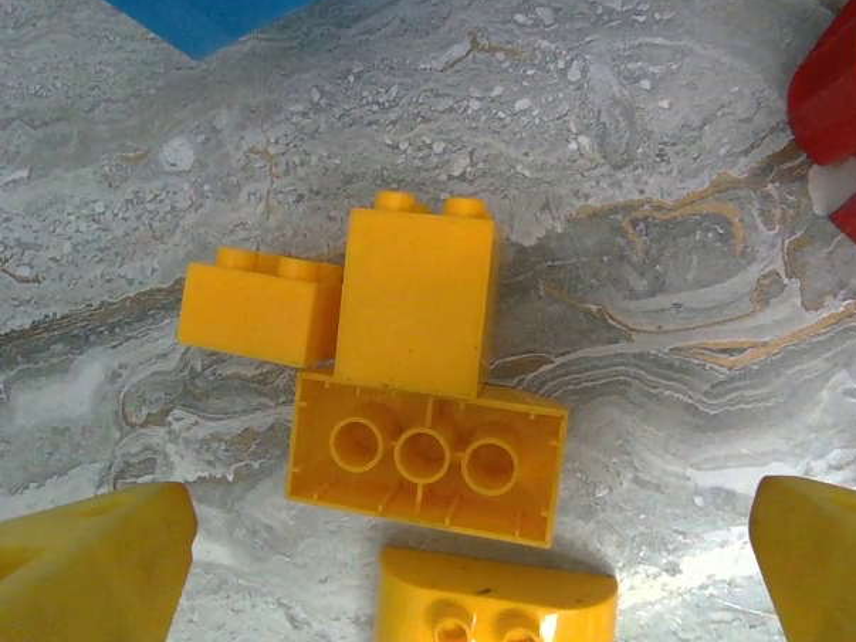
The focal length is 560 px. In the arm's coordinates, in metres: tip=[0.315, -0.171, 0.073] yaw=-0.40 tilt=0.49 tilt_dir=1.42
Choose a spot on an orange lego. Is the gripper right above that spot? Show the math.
Orange lego: at (436, 598)
Spot straight below the gripper: (490, 457)
Error right in the picture ≈ -0.013 m
Error up in the picture ≈ -0.035 m
Picture right, in the arm's axes = (cos(yaw), sin(yaw)) = (cos(-0.40), sin(-0.40)) = (0.921, -0.389)
Picture up, in the arm's axes = (-sin(yaw), cos(yaw)) = (0.389, 0.921)
Move = error right * picture right + error up * picture up = -0.013 * (0.921, -0.389) + (-0.035) * (0.389, 0.921) = (-0.026, -0.027) m
New position = tip + move = (0.315, -0.171) + (-0.026, -0.027) = (0.289, -0.198) m
Length of the move = sqrt((-0.026)^2 + (-0.027)^2) = 0.037 m
Lined up (within 0.02 m)? 0.037 >= 0.02, so no
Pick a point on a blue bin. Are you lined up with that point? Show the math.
Blue bin: at (200, 3)
Spot straight below the gripper: (490, 457)
Error right in the picture ≈ -0.059 m
Error up in the picture ≈ 0.100 m
Picture right, in the arm's axes = (cos(yaw), sin(yaw)) = (cos(-0.40), sin(-0.40)) = (0.921, -0.389)
Picture up, in the arm's axes = (-sin(yaw), cos(yaw)) = (0.389, 0.921)
Move = error right * picture right + error up * picture up = -0.059 * (0.921, -0.389) + 0.100 * (0.389, 0.921) = (-0.015, 0.115) m
New position = tip + move = (0.315, -0.171) + (-0.015, 0.115) = (0.300, -0.056) m
Length of the move = sqrt((-0.015)^2 + 0.115^2) = 0.116 m
Lined up (within 0.02 m)? 0.116 >= 0.02, so no
